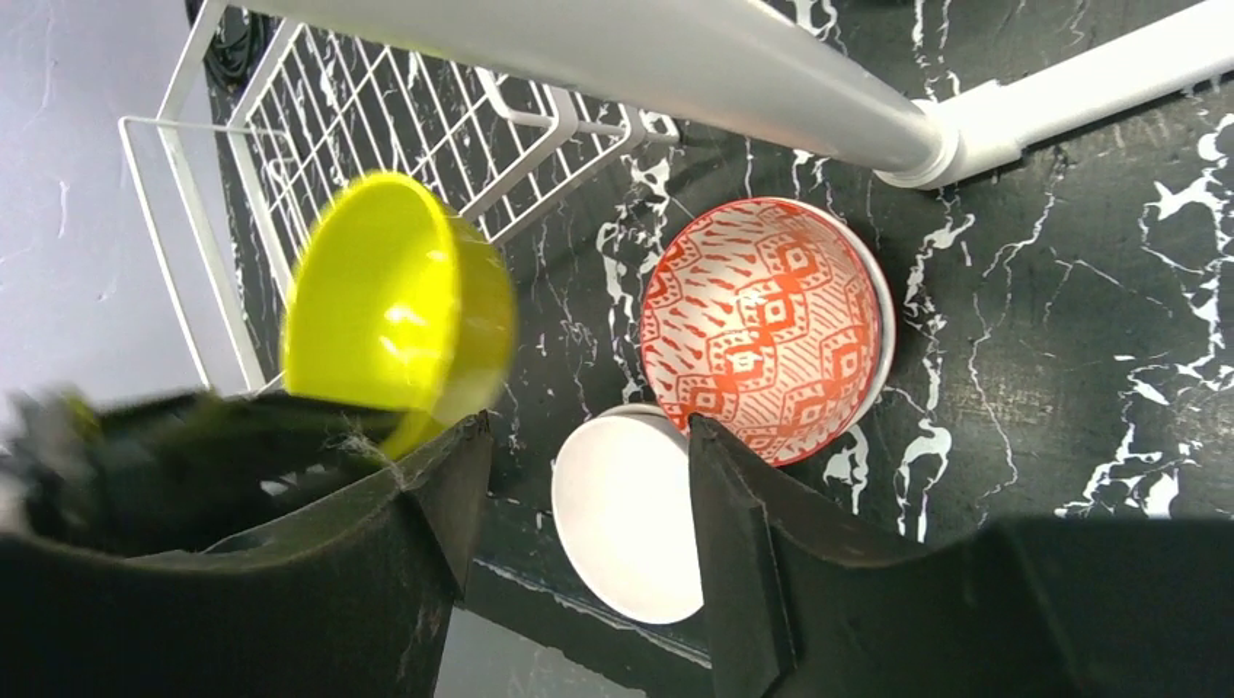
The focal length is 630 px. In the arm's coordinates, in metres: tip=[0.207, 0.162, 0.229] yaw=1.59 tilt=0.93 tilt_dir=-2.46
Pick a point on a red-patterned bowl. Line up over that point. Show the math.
Red-patterned bowl: pixel (760, 304)
Where the gripper would land: (849, 335)
Error right in the image ≈ -0.049 m
Error up in the image ≈ 0.010 m
Image right, in the arm's axes = (cos(yaw), sin(yaw)) = (cos(1.59), sin(1.59)) = (-0.019, 1.000)
Image up, in the arm's axes = (-sin(yaw), cos(yaw)) = (-1.000, -0.019)
Move = error right × image right + error up × image up = -0.049 × (-0.019, 1.000) + 0.010 × (-1.000, -0.019) = (-0.009, -0.049) m
Target = tip + move = (0.207, 0.162) + (-0.009, -0.049) = (0.198, 0.113) m
Length of the move = √((-0.009)² + (-0.049)²) = 0.050 m
Lined up before the move (within 0.02 m)? 0.050 ≥ 0.02, so no
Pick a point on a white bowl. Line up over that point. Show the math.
White bowl: pixel (623, 515)
Where the gripper would land: (849, 335)
Error right in the image ≈ -0.096 m
Error up in the image ≈ -0.099 m
Image right, in the arm's axes = (cos(yaw), sin(yaw)) = (cos(1.59), sin(1.59)) = (-0.019, 1.000)
Image up, in the arm's axes = (-sin(yaw), cos(yaw)) = (-1.000, -0.019)
Move = error right × image right + error up × image up = -0.096 × (-0.019, 1.000) + (-0.099) × (-1.000, -0.019) = (0.101, -0.094) m
Target = tip + move = (0.207, 0.162) + (0.101, -0.094) = (0.308, 0.068) m
Length of the move = √(0.101² + (-0.094)²) = 0.138 m
Lined up before the move (within 0.02 m)? 0.138 ≥ 0.02, so no
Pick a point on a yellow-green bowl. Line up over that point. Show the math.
Yellow-green bowl: pixel (400, 304)
Where the gripper would land: (849, 335)
Error right in the image ≈ -0.157 m
Error up in the image ≈ 0.015 m
Image right, in the arm's axes = (cos(yaw), sin(yaw)) = (cos(1.59), sin(1.59)) = (-0.019, 1.000)
Image up, in the arm's axes = (-sin(yaw), cos(yaw)) = (-1.000, -0.019)
Move = error right × image right + error up × image up = -0.157 × (-0.019, 1.000) + 0.015 × (-1.000, -0.019) = (-0.012, -0.157) m
Target = tip + move = (0.207, 0.162) + (-0.012, -0.157) = (0.195, 0.005) m
Length of the move = √((-0.012)² + (-0.157)²) = 0.157 m
Lined up before the move (within 0.02 m)? 0.157 ≥ 0.02, so no
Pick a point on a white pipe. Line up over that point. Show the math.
White pipe: pixel (1176, 54)
Where the gripper would land: (849, 335)
Error right in the image ≈ 0.102 m
Error up in the image ≈ 0.106 m
Image right, in the arm's axes = (cos(yaw), sin(yaw)) = (cos(1.59), sin(1.59)) = (-0.019, 1.000)
Image up, in the arm's axes = (-sin(yaw), cos(yaw)) = (-1.000, -0.019)
Move = error right × image right + error up × image up = 0.102 × (-0.019, 1.000) + 0.106 × (-1.000, -0.019) = (-0.108, 0.100) m
Target = tip + move = (0.207, 0.162) + (-0.108, 0.100) = (0.099, 0.262) m
Length of the move = √((-0.108)² + 0.100²) = 0.147 m
Lined up before the move (within 0.02 m)? 0.147 ≥ 0.02, so no
